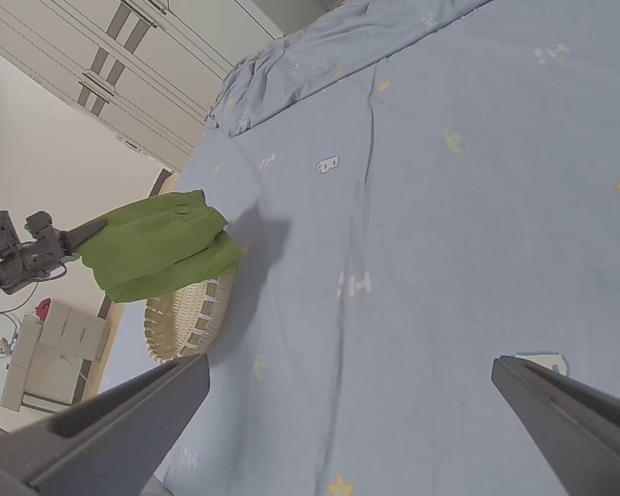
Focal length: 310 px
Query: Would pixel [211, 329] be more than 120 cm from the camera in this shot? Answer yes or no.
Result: no
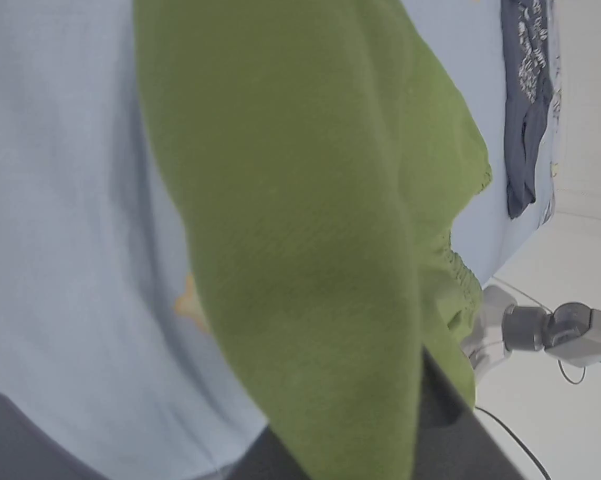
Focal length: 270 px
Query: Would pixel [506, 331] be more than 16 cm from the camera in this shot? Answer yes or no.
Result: yes
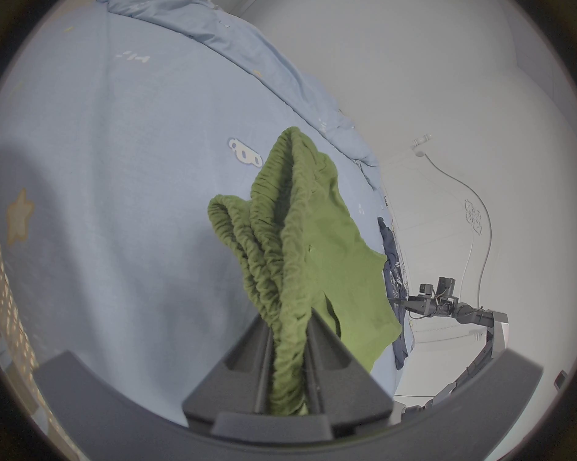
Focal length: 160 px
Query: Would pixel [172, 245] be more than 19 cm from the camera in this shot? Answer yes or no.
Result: no
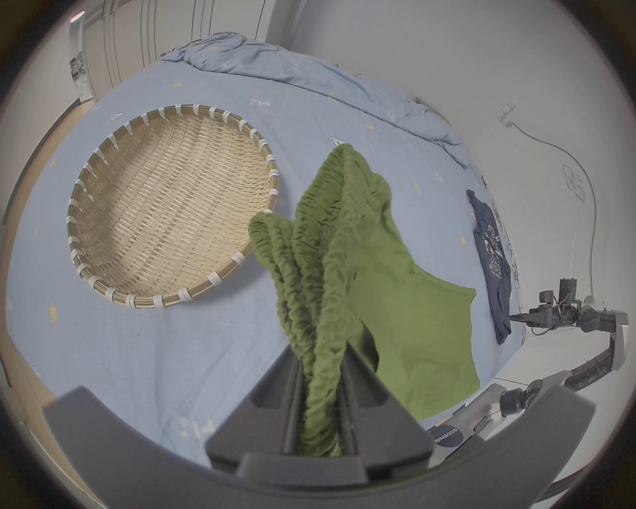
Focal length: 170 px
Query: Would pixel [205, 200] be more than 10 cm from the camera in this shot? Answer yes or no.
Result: yes
